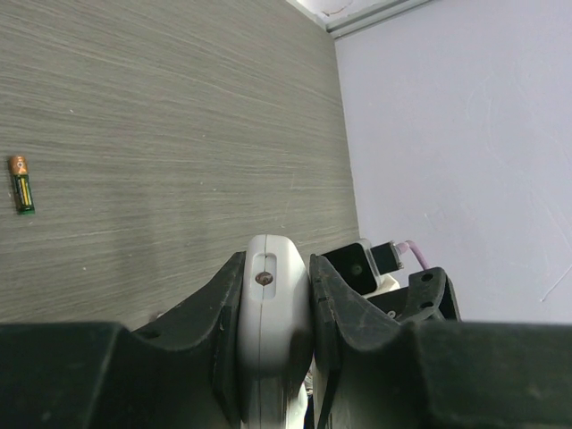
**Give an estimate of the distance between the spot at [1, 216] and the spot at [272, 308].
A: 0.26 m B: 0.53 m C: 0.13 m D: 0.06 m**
A

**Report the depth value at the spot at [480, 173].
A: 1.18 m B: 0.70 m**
B

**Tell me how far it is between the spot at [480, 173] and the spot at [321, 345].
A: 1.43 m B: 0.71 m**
B

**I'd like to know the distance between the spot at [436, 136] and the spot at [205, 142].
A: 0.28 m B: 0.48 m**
B

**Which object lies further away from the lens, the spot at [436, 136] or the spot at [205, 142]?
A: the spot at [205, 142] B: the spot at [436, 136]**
B

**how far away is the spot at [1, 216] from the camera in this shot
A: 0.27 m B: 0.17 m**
A

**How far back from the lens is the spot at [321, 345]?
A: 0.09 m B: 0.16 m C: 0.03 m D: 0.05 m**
A

